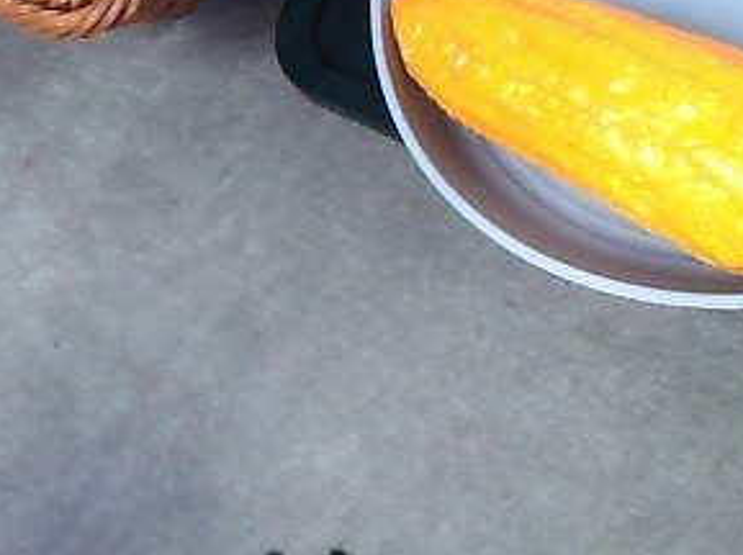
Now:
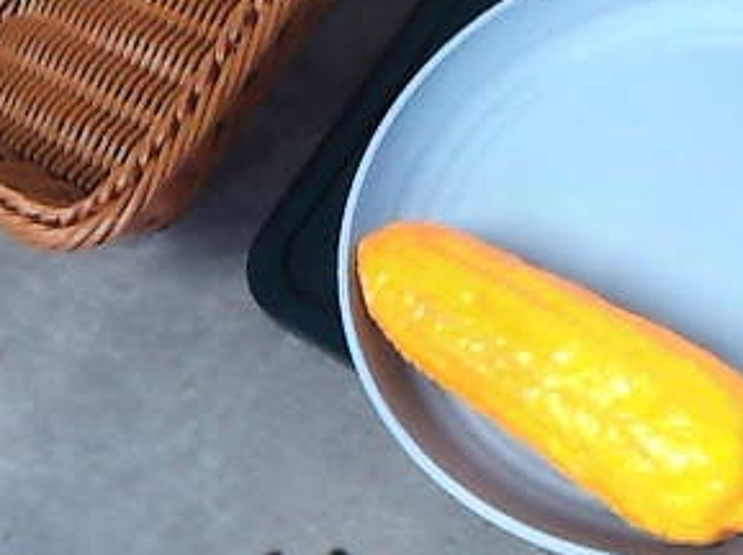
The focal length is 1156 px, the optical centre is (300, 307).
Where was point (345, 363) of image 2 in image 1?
[387, 131]
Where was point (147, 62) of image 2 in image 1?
out of view
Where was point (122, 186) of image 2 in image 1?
out of view
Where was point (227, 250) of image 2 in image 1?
[253, 29]
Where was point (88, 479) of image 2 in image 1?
[133, 278]
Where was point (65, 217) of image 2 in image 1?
out of view
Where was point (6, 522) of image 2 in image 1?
[56, 329]
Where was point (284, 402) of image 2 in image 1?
[326, 180]
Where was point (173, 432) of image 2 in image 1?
[215, 223]
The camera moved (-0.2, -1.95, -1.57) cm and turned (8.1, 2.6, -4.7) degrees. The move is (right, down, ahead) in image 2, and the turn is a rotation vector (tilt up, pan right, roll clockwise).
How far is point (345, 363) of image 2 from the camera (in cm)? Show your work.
In image 1: (387, 131)
Lens distortion: small
Corrected for the turn = (387, 131) rotated by (-8.1, -2.6, 4.7) degrees = (341, 301)
Shift in y = 301 - 363 = -62 px
Pixels from centre = 301 - 307 = -6 px
Depth = (focal length · move down - pixels from centre · move ahead) / shift = (1156 · (-1.95) - (-6) · (-1.57)) / (-62) = (-2254.2 - 9.42) / (-62) = -2263.62 / (-62) = 36.5 cm
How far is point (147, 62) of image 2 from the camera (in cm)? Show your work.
In image 1: out of view, so can't triangulate
Estimated depth ≈ 44.6 cm
